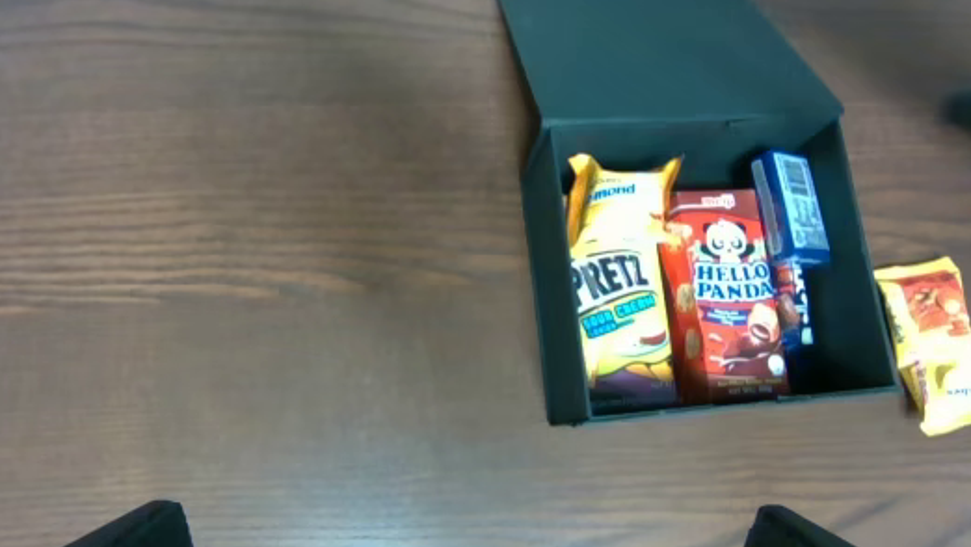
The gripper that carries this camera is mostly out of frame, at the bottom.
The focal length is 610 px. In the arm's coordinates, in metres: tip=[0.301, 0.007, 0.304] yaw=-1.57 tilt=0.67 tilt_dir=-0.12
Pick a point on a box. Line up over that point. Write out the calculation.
Box: at (666, 77)
Going straight down, the gripper lands at: (413, 471)
Offset right in the picture ≈ 0.161 m
Offset up in the picture ≈ 0.260 m
Picture right, in the arm's axes = (cos(yaw), sin(yaw)) = (cos(-1.57), sin(-1.57)) = (0.001, -1.000)
Picture up, in the arm's axes = (-sin(yaw), cos(yaw)) = (1.000, 0.001)
Move = offset right × picture right + offset up × picture up = 0.161 × (0.001, -1.000) + 0.260 × (1.000, 0.001) = (0.260, -0.161) m
Goal = tip + move = (0.301, 0.007) + (0.260, -0.161) = (0.561, -0.154) m
Distance to move = √(0.260² + (-0.161)²) = 0.306 m
Lined up before the move (within 0.02 m)? 0.306 ≥ 0.02, so no
